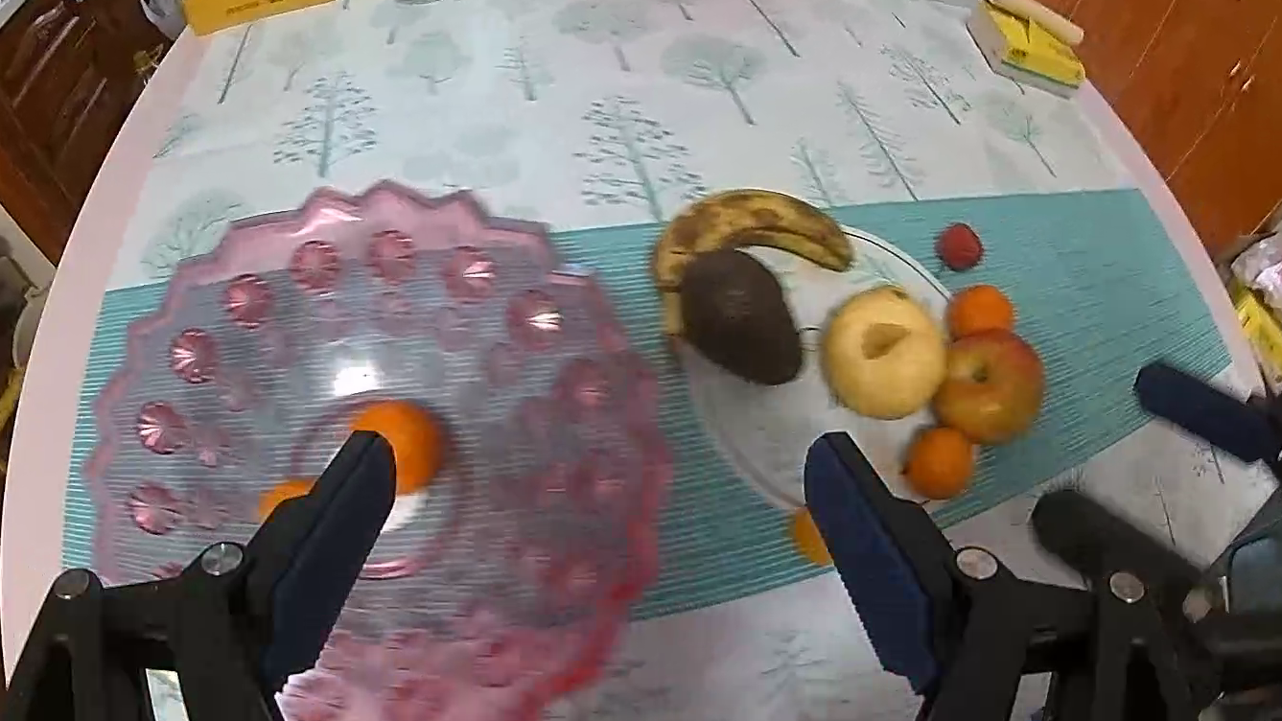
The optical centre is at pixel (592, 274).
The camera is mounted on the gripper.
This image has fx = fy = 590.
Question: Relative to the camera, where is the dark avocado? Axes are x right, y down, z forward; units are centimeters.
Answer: [7.2, 1.8, 28.8]

